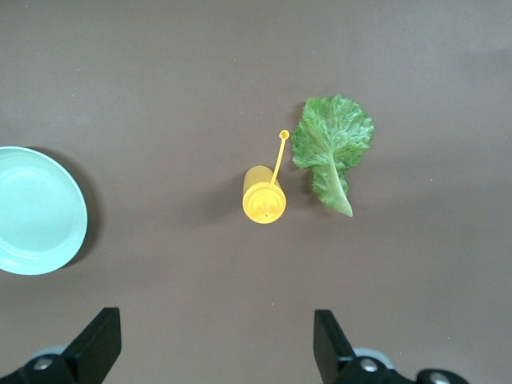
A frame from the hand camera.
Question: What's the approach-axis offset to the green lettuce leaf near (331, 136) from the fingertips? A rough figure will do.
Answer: 12 inches.

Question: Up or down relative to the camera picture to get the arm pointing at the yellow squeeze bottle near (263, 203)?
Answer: Up.

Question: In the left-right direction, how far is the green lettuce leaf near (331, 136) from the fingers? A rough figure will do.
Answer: 6 inches to the right.

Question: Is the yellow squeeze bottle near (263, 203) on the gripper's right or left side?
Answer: Right.

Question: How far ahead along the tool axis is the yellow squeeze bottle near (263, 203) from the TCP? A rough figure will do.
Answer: 7 inches.

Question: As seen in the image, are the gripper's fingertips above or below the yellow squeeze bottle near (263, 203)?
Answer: Below.

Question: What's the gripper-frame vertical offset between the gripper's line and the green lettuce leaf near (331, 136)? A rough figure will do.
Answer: 4 inches up.

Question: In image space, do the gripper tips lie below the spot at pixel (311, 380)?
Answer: No.

